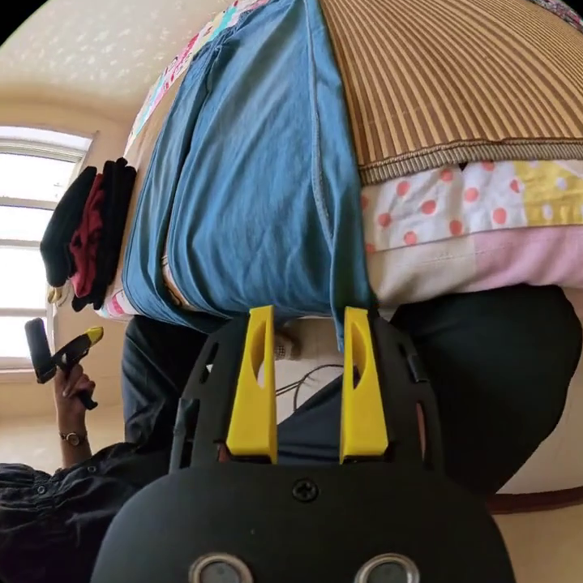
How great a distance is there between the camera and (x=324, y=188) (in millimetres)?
150

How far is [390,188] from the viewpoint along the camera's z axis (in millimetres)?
129

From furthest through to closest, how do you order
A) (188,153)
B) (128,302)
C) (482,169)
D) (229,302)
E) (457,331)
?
1. (128,302)
2. (188,153)
3. (229,302)
4. (457,331)
5. (482,169)

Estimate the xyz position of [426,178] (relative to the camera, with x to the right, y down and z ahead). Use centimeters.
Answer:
(7.9, -7.0, 11.5)

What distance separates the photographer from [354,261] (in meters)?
0.150

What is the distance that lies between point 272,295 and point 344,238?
0.084m

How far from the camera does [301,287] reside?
181 mm

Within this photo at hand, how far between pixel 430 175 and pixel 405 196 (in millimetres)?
20

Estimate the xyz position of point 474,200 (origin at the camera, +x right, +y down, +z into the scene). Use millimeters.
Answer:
(102, -55, 100)

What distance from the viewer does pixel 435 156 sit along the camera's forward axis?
106mm

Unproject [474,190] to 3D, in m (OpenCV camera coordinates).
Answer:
(0.103, -0.061, 0.099)

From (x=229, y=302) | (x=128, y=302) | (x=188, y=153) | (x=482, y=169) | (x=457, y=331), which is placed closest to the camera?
(x=482, y=169)

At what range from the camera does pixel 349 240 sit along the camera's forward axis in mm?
147

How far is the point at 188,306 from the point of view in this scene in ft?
1.071

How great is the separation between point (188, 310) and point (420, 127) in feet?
1.179

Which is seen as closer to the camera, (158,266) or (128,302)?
(158,266)

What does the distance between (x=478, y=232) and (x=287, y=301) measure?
15.2 cm

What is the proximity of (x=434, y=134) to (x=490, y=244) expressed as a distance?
0.248 feet

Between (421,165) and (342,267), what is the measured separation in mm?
83

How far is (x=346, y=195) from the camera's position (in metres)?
0.141

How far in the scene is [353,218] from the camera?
0.143 meters

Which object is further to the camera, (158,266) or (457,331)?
(158,266)

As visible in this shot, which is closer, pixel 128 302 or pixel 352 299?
pixel 352 299
